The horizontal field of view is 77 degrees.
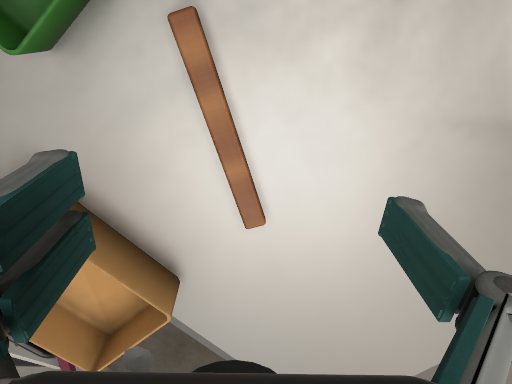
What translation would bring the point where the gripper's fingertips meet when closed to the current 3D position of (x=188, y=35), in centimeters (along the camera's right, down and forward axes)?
(-3.9, -11.3, 8.5)

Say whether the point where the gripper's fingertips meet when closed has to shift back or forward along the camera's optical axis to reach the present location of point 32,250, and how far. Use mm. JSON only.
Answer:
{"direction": "back", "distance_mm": 26}

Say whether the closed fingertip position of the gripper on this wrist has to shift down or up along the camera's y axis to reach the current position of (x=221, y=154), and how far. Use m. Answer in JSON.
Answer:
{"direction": "up", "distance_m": 0.037}

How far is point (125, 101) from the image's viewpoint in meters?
0.25

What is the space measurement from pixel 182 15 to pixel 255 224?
172 mm

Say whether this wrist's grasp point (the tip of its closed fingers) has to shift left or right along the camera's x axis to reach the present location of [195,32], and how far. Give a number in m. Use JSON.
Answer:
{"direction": "left", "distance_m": 0.034}

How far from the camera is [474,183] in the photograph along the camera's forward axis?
29.0 cm

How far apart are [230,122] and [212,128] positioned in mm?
15

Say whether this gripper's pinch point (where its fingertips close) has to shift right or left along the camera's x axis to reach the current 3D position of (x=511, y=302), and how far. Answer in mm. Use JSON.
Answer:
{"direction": "right", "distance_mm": 72}

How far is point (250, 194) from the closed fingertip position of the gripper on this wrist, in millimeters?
143

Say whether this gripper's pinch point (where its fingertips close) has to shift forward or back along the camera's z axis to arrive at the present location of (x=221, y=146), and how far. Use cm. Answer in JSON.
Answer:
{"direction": "forward", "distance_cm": 12.2}

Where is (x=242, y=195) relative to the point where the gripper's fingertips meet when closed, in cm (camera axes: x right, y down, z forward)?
(-0.4, -0.4, 14.3)

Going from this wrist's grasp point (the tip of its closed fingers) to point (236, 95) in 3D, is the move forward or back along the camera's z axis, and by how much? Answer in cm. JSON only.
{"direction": "forward", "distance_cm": 11.6}

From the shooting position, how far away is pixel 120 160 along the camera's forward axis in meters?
0.27

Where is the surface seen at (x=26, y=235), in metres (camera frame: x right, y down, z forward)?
(-0.067, 0.013, 0.093)

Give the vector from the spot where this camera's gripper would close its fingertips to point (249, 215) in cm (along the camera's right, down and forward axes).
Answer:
(0.1, 1.4, 15.3)

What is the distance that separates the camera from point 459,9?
0.740 ft

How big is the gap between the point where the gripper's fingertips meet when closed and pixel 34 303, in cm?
7.5

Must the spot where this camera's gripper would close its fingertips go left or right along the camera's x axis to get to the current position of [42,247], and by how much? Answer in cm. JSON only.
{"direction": "left", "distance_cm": 6.4}
